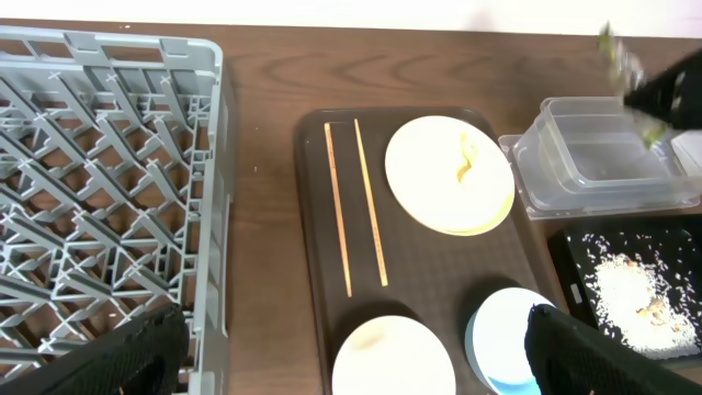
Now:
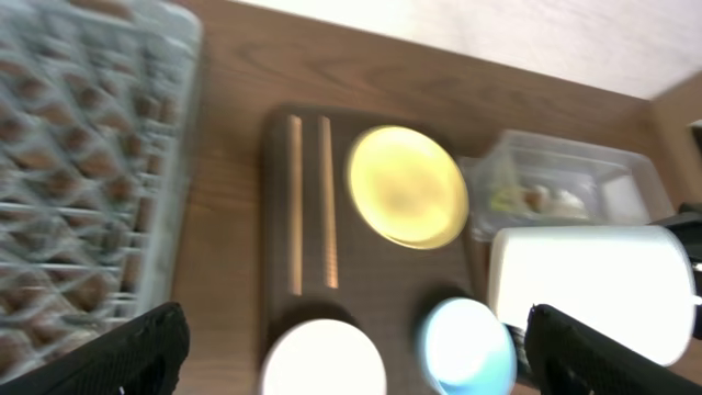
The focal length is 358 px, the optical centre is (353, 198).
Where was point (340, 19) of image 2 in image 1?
[355, 21]
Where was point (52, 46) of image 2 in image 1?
[100, 98]
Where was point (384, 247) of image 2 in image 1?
[432, 238]
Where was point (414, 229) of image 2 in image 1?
[460, 217]
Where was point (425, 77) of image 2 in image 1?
[450, 61]
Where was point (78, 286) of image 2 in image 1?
[145, 310]
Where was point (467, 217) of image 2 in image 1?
[515, 197]
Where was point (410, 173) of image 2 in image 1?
[449, 161]
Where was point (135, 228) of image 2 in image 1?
[187, 250]
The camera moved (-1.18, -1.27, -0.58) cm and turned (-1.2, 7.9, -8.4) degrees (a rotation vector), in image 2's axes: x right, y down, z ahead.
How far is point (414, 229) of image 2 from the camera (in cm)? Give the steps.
Match in image 1: (460, 217)
Lens distortion: small
Corrected for the turn = (460, 217) rotated by (1.2, -7.9, 8.4) degrees = (405, 220)
Parallax in x = 405 - 414 = -9 px, too small to triangulate
Depth by eye ≈ 49.4 cm
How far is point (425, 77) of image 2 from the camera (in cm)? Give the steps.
Match in image 1: (450, 61)
Lens distortion: small
Corrected for the turn = (450, 61) rotated by (1.2, -7.9, 8.4) degrees = (418, 69)
Parallax in y = 69 - 77 = -8 px, too small to triangulate
Depth by eye ≈ 62.9 cm
